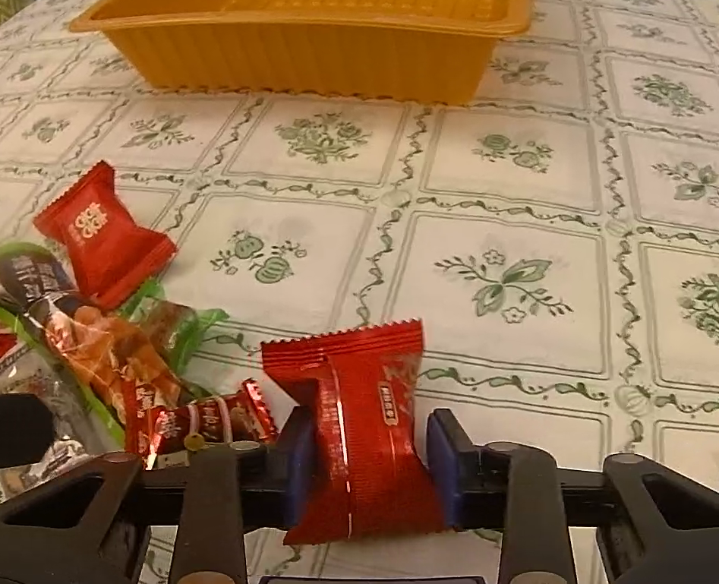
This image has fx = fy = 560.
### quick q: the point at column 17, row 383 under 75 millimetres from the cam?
no

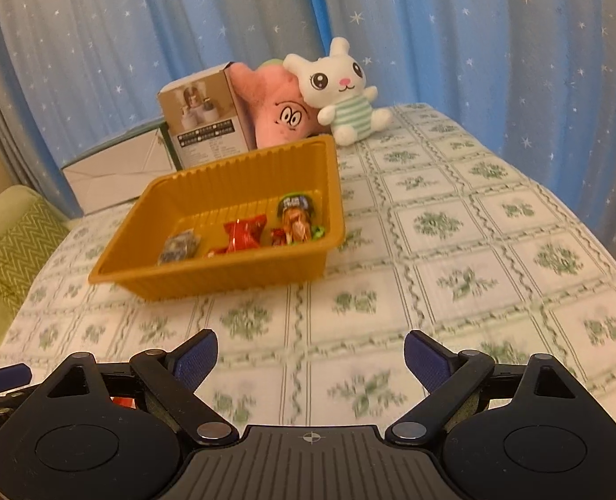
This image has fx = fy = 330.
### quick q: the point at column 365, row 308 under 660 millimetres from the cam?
yes

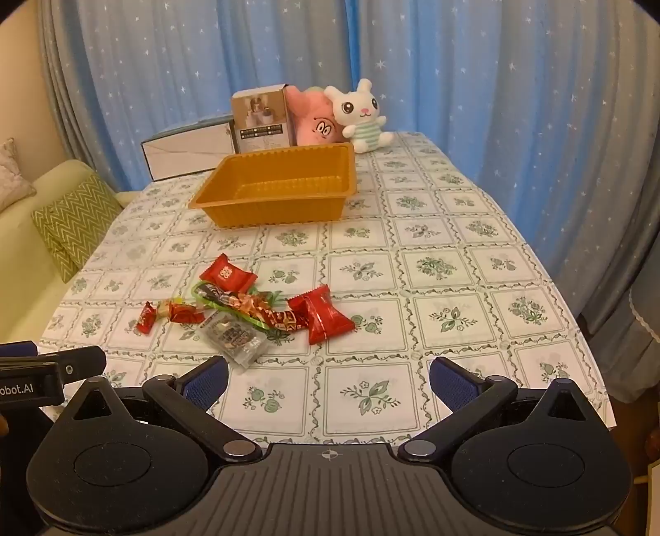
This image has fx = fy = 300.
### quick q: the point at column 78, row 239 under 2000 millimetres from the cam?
yes

